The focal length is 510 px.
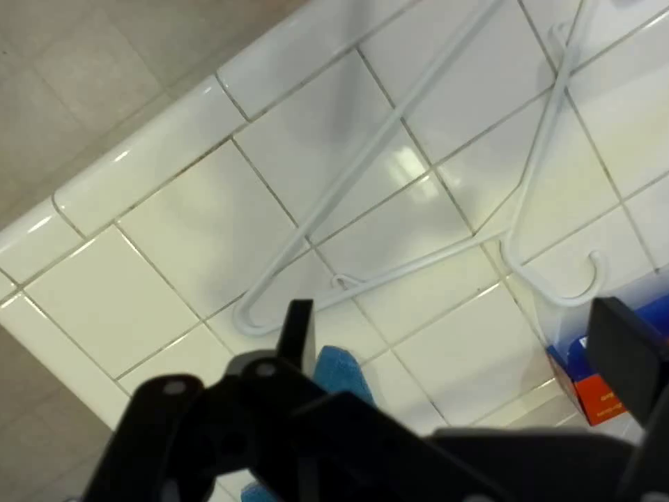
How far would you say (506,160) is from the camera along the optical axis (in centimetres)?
38.6

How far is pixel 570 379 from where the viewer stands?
15.60 inches

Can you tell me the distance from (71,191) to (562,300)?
0.400 metres

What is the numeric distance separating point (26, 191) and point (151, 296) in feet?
3.530

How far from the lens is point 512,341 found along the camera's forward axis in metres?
0.436

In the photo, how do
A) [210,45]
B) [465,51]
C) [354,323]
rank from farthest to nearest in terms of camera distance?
[210,45]
[354,323]
[465,51]

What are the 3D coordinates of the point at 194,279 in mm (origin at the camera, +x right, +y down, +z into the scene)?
(-113, 24, 420)

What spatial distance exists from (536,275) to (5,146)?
50.90 inches

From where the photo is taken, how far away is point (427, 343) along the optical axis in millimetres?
437

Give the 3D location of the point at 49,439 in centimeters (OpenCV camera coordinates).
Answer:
(-87.0, 57.7, 160.4)

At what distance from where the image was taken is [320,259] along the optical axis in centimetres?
41.3

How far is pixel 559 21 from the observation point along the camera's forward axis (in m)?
0.355

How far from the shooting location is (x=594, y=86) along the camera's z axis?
369mm

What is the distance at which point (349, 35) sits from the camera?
35.8 centimetres

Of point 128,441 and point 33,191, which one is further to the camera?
point 33,191

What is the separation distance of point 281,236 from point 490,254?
0.558 feet

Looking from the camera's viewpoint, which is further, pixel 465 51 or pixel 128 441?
pixel 465 51
